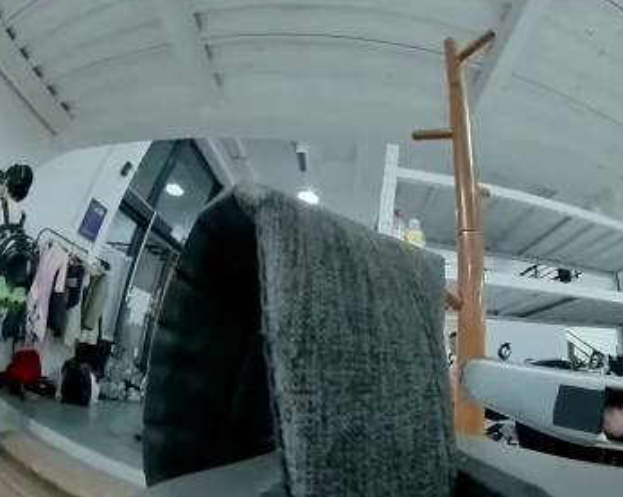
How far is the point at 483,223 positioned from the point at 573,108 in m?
1.363

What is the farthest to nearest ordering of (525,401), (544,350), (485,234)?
1. (544,350)
2. (485,234)
3. (525,401)

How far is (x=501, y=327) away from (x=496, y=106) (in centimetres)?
251.1

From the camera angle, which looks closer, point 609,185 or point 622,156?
point 622,156

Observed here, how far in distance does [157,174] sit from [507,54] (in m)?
5.084

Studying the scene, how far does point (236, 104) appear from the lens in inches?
82.25

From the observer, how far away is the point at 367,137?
1.999m

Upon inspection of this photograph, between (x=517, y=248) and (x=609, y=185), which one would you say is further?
(x=609, y=185)

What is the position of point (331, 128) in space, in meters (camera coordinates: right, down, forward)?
(0.116, -0.901, 2.020)

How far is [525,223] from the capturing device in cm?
113.5

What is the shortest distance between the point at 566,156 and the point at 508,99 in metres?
0.850

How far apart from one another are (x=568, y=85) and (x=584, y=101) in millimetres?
207

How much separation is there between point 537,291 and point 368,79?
1.750 meters

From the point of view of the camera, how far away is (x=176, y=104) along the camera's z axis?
85.05 inches

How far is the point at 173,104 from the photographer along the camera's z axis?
7.105 ft

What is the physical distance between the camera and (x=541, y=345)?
267.3 centimetres

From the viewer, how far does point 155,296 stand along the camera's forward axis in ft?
16.425

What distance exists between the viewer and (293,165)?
597.6 cm

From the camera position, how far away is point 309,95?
80.55 inches

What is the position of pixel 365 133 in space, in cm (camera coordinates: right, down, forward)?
(36.2, -86.2, 196.5)

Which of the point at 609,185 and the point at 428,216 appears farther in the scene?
the point at 609,185

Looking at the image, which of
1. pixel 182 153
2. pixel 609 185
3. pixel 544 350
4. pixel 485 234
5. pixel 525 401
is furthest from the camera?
pixel 182 153

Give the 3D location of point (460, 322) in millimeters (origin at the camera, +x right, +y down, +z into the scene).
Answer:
(151, 74, 242)
